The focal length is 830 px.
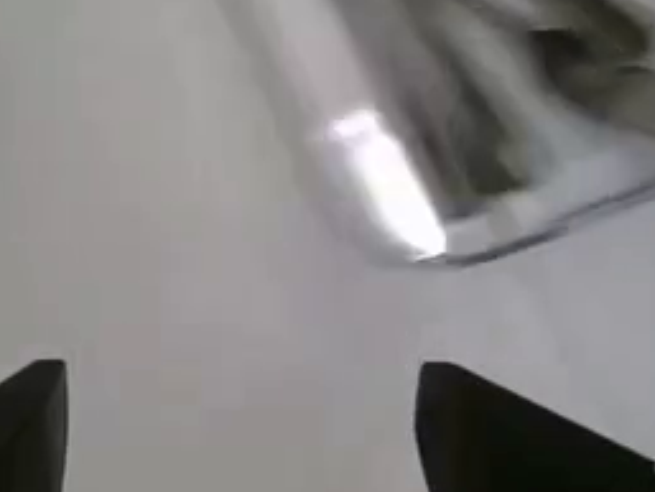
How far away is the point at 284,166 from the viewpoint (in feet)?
1.084

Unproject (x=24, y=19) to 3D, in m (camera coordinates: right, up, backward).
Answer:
(-0.130, 0.098, -0.342)

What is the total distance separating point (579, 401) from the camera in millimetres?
316

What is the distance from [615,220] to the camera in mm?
325

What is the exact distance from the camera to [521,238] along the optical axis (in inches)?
12.79

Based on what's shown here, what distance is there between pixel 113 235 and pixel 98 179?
2.4cm

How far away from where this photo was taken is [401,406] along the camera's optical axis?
0.316m

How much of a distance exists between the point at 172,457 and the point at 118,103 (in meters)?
0.145

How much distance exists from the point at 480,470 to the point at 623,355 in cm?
24.3

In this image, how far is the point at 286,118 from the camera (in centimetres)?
33.3

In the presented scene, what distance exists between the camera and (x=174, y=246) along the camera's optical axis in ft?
1.071

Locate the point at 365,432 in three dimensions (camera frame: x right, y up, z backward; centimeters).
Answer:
(1.3, -6.9, -31.5)

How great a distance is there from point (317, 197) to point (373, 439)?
0.308ft

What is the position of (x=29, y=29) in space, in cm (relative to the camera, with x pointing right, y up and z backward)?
(-12.8, 9.3, -34.1)

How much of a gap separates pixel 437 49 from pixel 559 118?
2.05 inches

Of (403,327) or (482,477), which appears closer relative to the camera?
(482,477)

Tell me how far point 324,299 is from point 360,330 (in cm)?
1.8

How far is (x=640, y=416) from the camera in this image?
31.5 centimetres

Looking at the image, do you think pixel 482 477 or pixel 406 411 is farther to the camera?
pixel 406 411

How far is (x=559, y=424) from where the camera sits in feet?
0.301

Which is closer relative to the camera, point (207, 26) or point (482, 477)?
point (482, 477)
